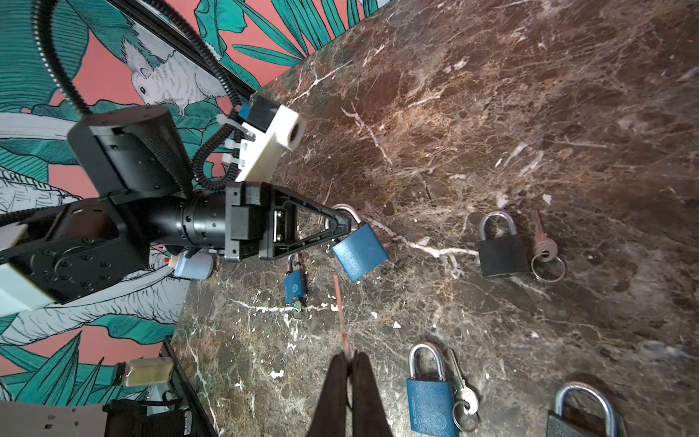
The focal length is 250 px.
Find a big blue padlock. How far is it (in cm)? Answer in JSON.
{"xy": [360, 252], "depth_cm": 22.7}
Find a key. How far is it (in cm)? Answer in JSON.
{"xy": [544, 244], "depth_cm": 18.0}
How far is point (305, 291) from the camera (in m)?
0.347
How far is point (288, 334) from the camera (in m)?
0.348
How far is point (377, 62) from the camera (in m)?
0.380
